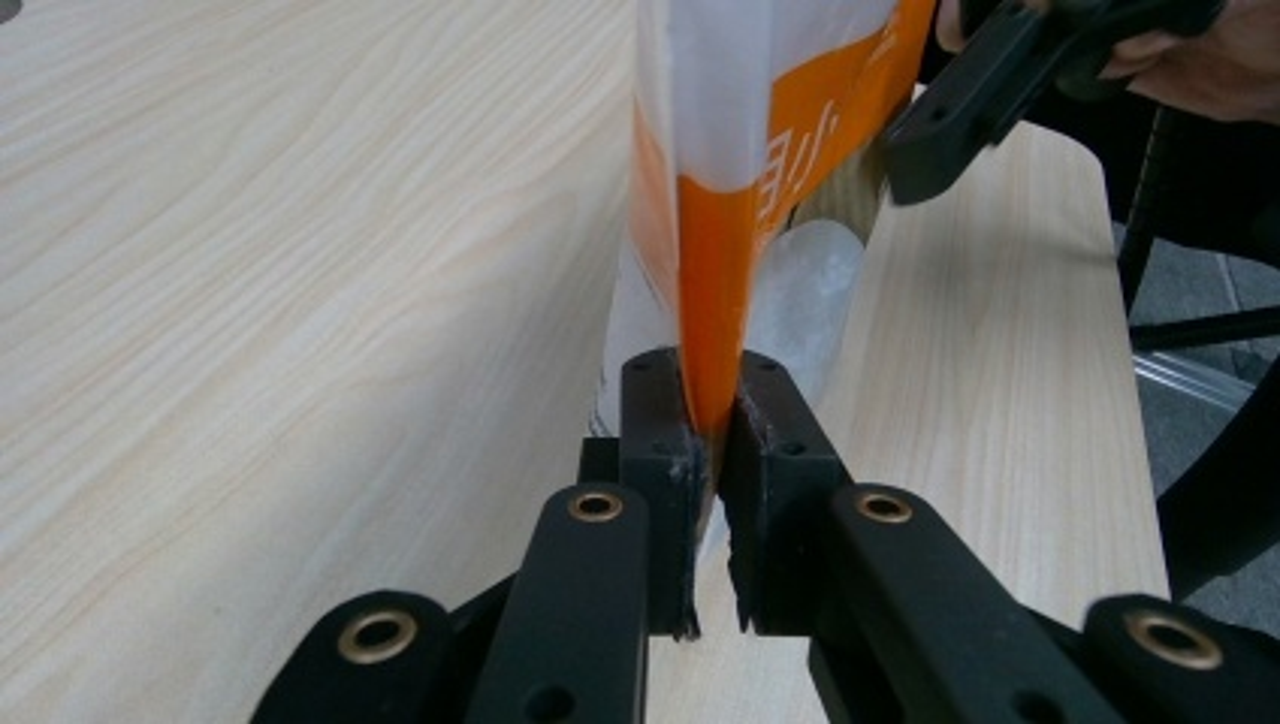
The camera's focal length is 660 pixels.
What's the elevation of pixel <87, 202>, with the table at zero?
about 0.0 cm
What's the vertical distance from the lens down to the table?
about 17.2 cm
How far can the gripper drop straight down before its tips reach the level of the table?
about 8.1 cm
